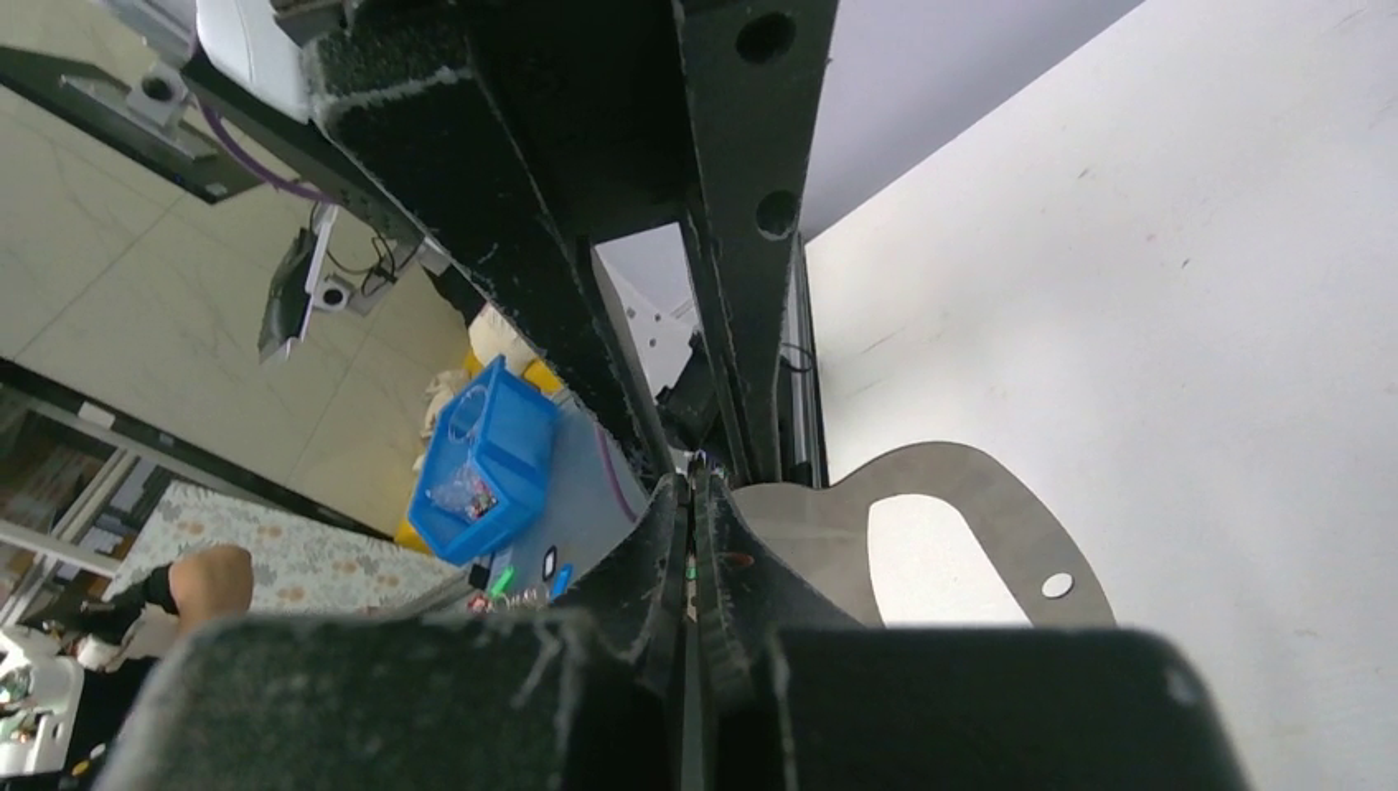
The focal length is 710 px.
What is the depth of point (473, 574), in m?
0.90
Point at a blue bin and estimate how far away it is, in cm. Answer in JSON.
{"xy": [492, 435], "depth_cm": 88.9}
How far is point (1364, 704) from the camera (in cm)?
27.3
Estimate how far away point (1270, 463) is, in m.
0.34
